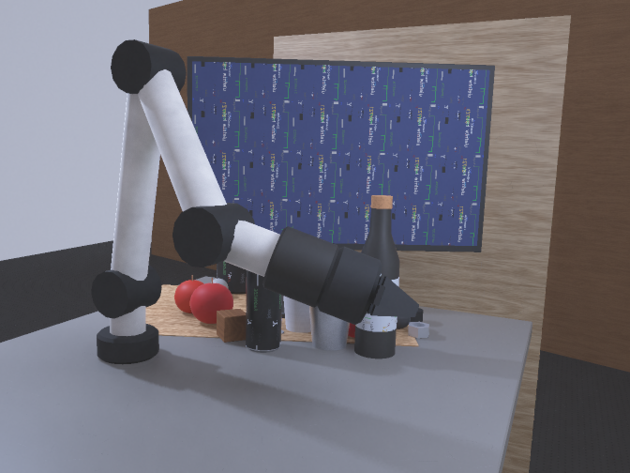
depth from camera for the block at (x=231, y=325)
(in metres)
The block at (x=231, y=325) appears at a camera distance of 0.860 m.
Now determine: the can at (x=262, y=316) or the monitor at (x=349, y=145), which is farther from the camera?
Depth comparison of the can at (x=262, y=316) and the monitor at (x=349, y=145): the farther is the monitor.
Quick one: depth of the spot at (x=179, y=299) (metres)?
The camera is separated from the spot at (x=179, y=299) by 0.982 m.
Estimate depth: the spot at (x=208, y=122). (in metres)
The spot at (x=208, y=122) sits 1.012 m from the camera.
Can you tell how far the nut at (x=418, y=329) is from the camera (metres)?
The camera sees the nut at (x=418, y=329) at a depth of 0.913 m.
How much farther than the spot at (x=127, y=305) is the spot at (x=462, y=215) from the camera (metres)?
In this image, the spot at (x=462, y=215) is behind the spot at (x=127, y=305) by roughly 0.324 m.
Is it the spot at (x=239, y=300) or the spot at (x=102, y=345) that's closer to the camera?
Checking the spot at (x=239, y=300) against the spot at (x=102, y=345), the one with less depth is the spot at (x=102, y=345).
